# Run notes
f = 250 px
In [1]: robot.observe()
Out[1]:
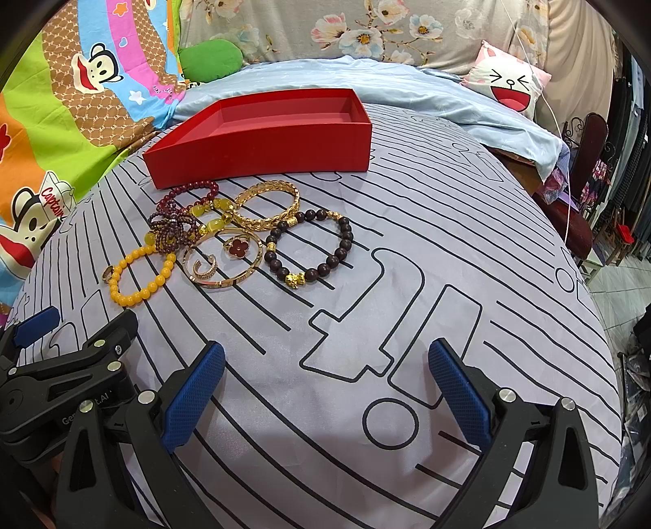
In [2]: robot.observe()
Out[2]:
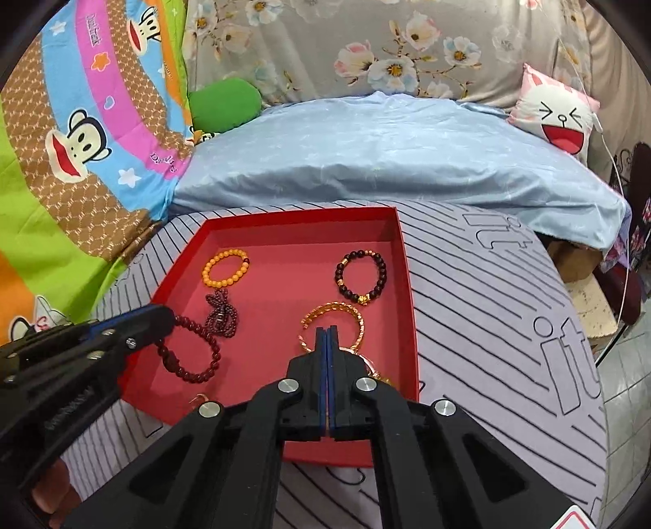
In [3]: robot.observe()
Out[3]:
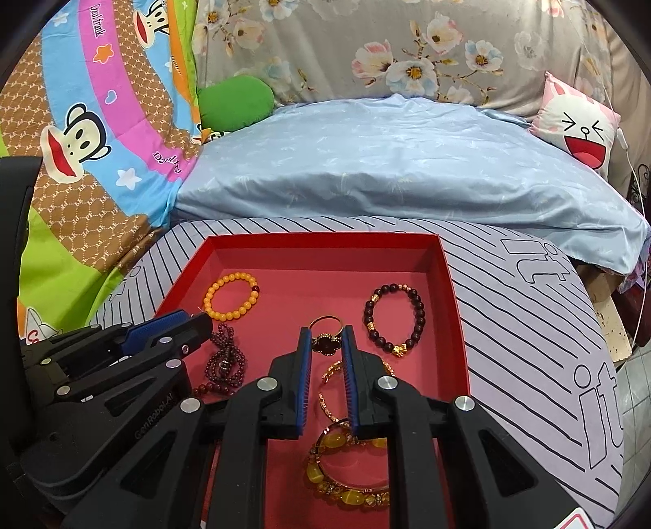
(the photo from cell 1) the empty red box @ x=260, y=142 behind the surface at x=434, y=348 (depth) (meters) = 0.094
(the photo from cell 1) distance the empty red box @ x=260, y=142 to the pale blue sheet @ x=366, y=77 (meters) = 0.641
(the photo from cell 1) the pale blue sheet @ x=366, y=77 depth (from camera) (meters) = 0.589
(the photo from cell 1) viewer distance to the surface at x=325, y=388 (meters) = 0.109
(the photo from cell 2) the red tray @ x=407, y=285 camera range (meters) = 0.185
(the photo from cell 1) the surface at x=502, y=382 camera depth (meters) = 0.102
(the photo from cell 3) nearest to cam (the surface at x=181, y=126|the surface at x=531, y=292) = surface at x=531, y=292
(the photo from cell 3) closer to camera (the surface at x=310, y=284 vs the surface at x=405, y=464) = surface at x=405, y=464
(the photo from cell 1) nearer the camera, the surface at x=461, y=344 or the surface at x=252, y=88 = surface at x=461, y=344
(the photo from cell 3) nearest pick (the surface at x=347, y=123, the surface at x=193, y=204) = surface at x=193, y=204
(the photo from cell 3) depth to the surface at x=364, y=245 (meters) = 0.232
